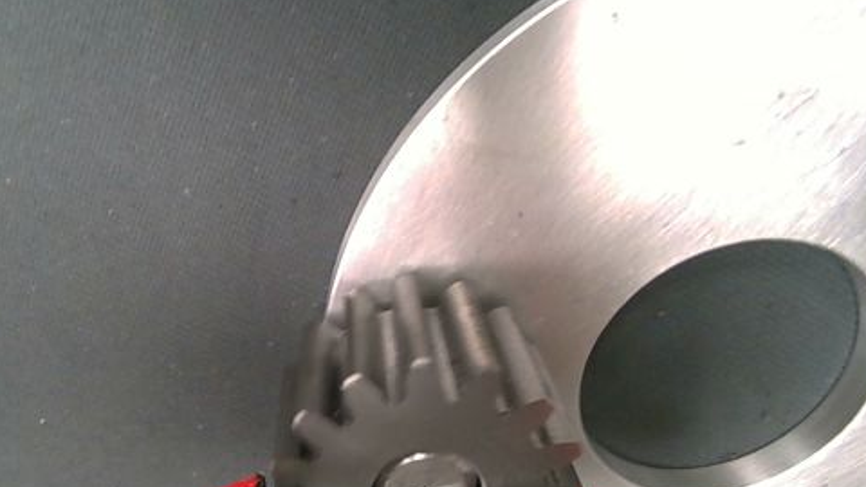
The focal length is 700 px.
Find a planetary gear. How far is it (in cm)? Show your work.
Position in the image: (428, 446)
Endpoints: (283, 411), (575, 460)
Span in the image = √((575 − 283)² + (460 − 411)²) = 296 px
Real span ≈ 3.8 cm
Depth = focal length × real span / span in the image = 700 × 3.8 / 296 = 9.0 cm
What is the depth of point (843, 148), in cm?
9.8
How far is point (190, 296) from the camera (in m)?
0.12
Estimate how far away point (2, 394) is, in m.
0.12
